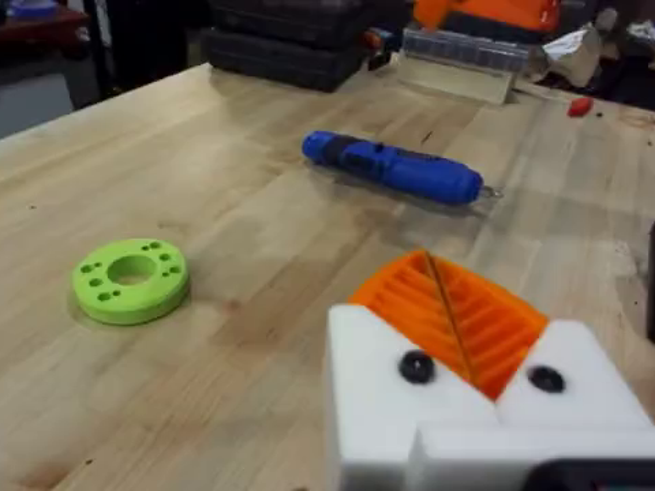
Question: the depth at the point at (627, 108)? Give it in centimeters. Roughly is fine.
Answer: 85 cm.

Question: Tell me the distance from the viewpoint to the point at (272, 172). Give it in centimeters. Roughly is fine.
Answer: Maybe 58 cm.

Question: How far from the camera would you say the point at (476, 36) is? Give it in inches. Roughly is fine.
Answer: About 31 in from the camera.

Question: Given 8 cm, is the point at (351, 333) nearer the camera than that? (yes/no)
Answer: no

